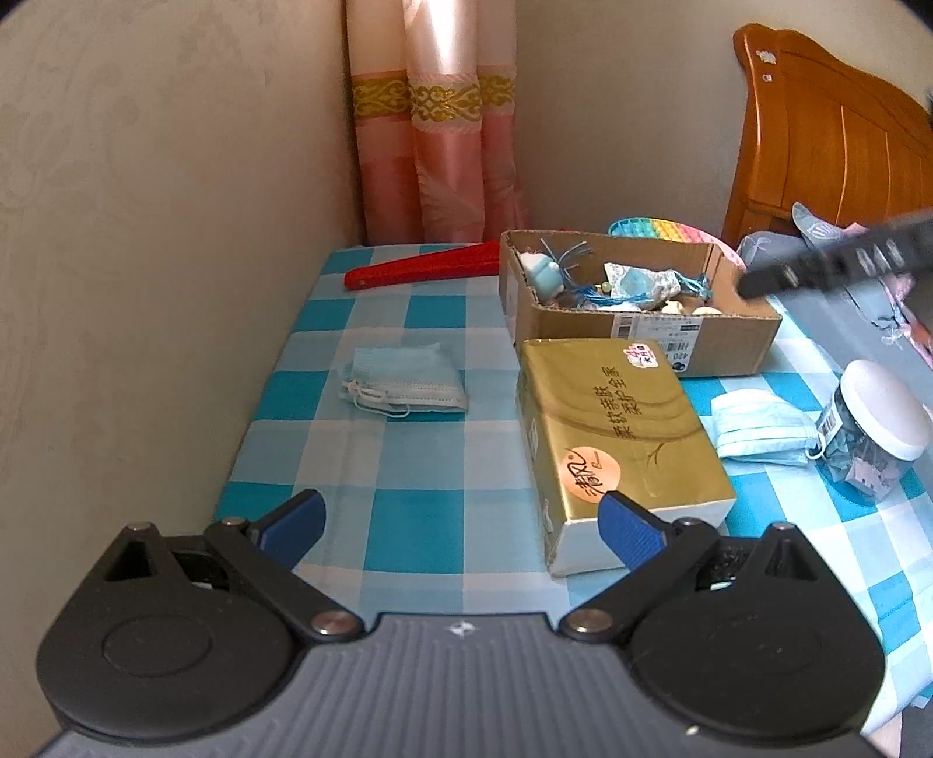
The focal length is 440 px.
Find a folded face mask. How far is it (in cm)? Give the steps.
Position in the image: (403, 382)
Edge pixels: (341, 385), (462, 379)
Size in pixels = √((462 - 341)² + (385 - 379)²) = 121 px
Real size ≈ 8.8 cm
Depth = focal length × real size / size in pixels = 440 × 8.8 / 121 = 32.0 cm
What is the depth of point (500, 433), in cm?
29.8
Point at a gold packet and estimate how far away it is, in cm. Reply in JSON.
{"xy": [617, 442], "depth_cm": 20.8}
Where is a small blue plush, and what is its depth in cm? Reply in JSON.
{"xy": [539, 273], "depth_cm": 36.0}
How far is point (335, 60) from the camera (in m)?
0.436
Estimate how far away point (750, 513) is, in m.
0.237
